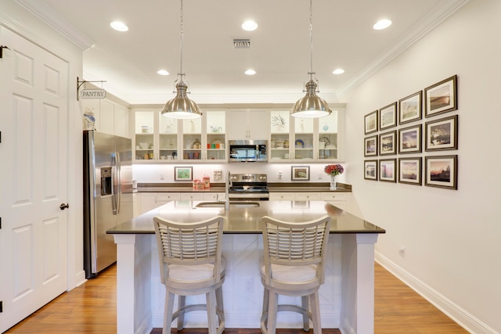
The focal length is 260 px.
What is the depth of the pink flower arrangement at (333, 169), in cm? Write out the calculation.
Edge pixels: (323, 170), (343, 169)
Real size ≈ 36.5 cm
Size in the image = sqrt((343 - 323)^2 + (170 - 169)^2) = 20 px
Distance = focal length * real size / size in the image = 260 * 36.5 / 20 = 474.5 cm
